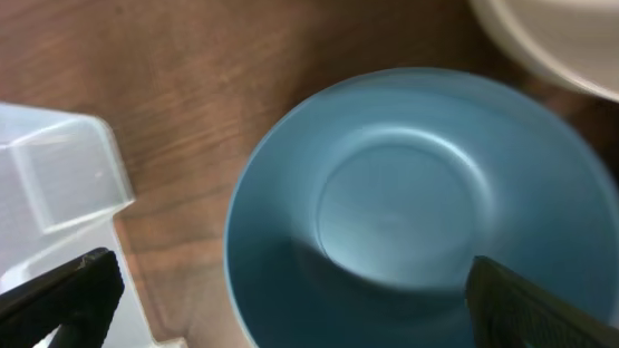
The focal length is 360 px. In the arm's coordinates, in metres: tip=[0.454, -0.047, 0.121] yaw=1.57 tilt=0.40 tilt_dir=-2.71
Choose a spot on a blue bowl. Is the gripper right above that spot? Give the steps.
Blue bowl: at (418, 172)
Spot straight below the gripper: (326, 193)
Error right in the image ≈ 0.054 m
Error up in the image ≈ 0.014 m
Image right, in the arm's axes = (cos(yaw), sin(yaw)) = (cos(1.57), sin(1.57)) = (0.001, 1.000)
Image up, in the arm's axes = (-sin(yaw), cos(yaw)) = (-1.000, 0.001)
Move = error right · image right + error up · image up = 0.054 · (0.001, 1.000) + 0.014 · (-1.000, 0.001) = (-0.014, 0.054) m
Target = tip + move = (0.454, -0.047) + (-0.014, 0.054) = (0.440, 0.007) m
Length of the move = √((-0.014)² + 0.054²) = 0.056 m
Lined up (within 0.02 m)? 0.056 ≥ 0.02, so no
